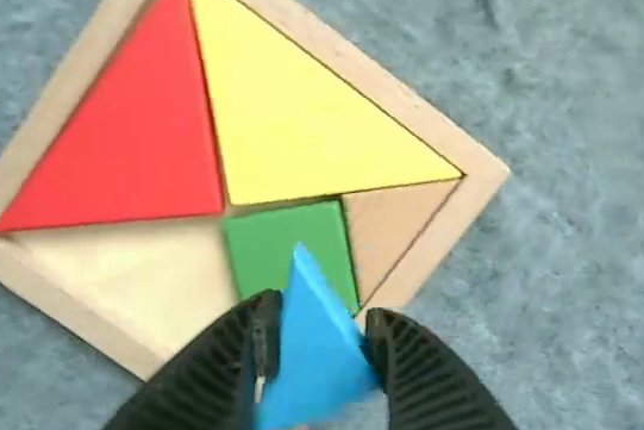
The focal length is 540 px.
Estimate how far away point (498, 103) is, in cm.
16.3
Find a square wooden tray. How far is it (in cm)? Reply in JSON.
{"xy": [467, 155], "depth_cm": 15.7}
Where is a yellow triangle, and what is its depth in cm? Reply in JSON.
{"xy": [289, 118], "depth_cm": 15.3}
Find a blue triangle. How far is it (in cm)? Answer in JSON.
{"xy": [310, 356], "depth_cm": 12.0}
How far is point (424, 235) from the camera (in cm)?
15.9
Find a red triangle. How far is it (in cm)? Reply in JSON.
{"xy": [137, 141], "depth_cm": 15.4}
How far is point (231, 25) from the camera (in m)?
0.15
